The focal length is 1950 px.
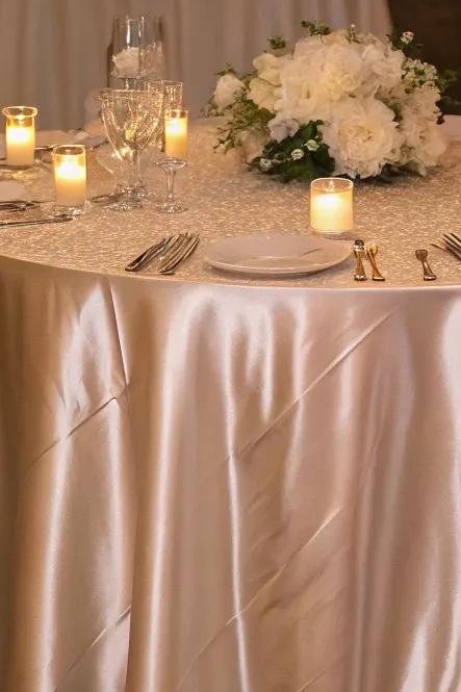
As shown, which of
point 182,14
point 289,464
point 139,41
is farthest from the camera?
point 182,14

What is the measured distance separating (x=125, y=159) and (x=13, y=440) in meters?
0.50

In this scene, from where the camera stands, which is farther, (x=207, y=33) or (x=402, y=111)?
(x=207, y=33)

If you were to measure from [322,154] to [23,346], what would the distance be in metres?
0.65

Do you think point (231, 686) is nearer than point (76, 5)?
Yes

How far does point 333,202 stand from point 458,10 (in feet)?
27.0

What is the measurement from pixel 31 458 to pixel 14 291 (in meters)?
0.22

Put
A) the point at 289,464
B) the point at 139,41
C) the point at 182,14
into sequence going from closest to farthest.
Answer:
the point at 289,464, the point at 139,41, the point at 182,14

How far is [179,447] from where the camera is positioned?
2.46 meters

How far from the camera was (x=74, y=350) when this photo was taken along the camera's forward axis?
251cm

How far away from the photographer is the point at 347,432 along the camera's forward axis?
2.45 metres

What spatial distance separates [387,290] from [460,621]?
0.45 metres

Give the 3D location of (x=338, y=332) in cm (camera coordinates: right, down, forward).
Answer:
(14, -2, 243)

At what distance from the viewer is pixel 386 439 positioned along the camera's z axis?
8.15ft

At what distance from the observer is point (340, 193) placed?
271cm

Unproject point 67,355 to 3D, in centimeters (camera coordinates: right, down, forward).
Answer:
(-21, 1, 252)

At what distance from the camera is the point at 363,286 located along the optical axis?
2.44 metres

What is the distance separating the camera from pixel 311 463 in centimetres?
247

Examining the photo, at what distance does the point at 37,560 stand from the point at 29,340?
11.2 inches

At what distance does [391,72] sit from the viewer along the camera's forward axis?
9.50 ft

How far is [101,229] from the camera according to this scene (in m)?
2.75

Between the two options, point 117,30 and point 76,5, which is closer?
point 117,30

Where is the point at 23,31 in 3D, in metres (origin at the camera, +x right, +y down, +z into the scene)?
(-0.63, -0.96, 5.93)
